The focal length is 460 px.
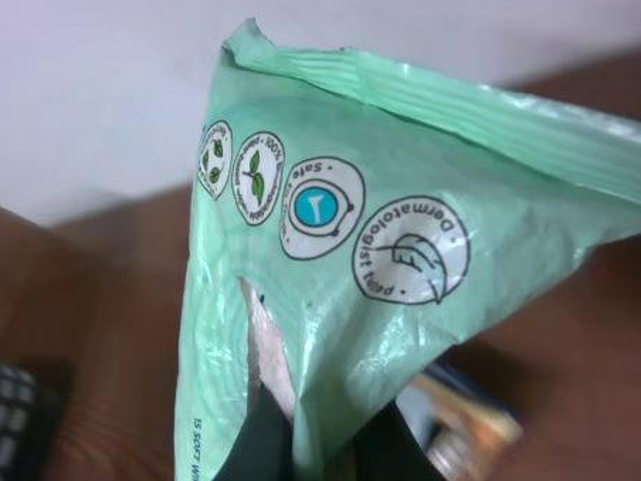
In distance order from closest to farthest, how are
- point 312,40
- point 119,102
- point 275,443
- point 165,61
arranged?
1. point 275,443
2. point 312,40
3. point 165,61
4. point 119,102

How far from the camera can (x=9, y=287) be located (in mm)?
831

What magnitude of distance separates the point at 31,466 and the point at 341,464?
607 mm

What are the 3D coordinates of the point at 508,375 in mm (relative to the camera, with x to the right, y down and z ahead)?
(115, 83, 284)

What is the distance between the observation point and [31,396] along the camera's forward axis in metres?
0.525

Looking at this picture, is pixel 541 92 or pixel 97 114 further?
pixel 97 114

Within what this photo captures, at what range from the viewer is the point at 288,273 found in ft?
0.267

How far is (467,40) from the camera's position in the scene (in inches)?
13.97

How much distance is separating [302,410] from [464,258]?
0.035 metres

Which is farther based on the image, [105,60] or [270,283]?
[105,60]

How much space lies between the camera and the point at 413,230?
0.074 meters

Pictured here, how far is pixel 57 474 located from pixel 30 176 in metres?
0.442

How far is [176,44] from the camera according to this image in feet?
1.339

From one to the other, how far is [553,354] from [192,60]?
1.241 feet

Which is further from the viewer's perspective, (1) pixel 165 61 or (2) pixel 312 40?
(1) pixel 165 61

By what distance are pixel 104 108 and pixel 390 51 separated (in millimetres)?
332

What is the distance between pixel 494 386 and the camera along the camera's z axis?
0.287 metres

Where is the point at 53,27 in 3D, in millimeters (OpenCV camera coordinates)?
(-246, -196, 413)

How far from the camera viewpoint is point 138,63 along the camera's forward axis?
0.437 metres

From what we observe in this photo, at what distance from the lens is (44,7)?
0.394 m

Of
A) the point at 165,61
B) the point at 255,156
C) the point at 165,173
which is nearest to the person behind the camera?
the point at 255,156

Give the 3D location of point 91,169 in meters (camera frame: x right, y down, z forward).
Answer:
(-0.328, -0.102, 0.648)
